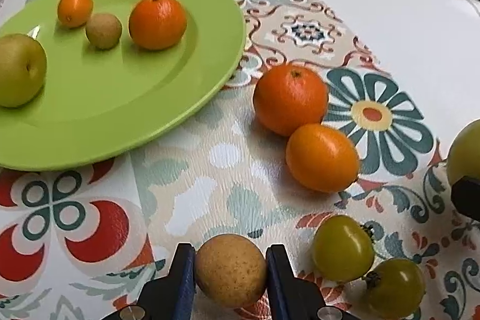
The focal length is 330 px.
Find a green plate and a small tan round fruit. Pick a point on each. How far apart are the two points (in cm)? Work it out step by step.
Green plate: at (107, 113), depth ≈ 17.9 cm
Small tan round fruit: at (231, 269), depth ≈ 10.7 cm
Gap across the image ≈ 9.8 cm
Depth gap = 17.9 − 10.7 = 7.2 cm
Total distance = √(gap across the image² + depth gap²) = √(9.8² + 7.2²) = 12.2 cm
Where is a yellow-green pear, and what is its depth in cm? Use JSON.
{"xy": [11, 70], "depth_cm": 15.7}
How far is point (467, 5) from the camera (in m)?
0.315
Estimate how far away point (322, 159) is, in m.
0.145
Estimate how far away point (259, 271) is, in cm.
10.9
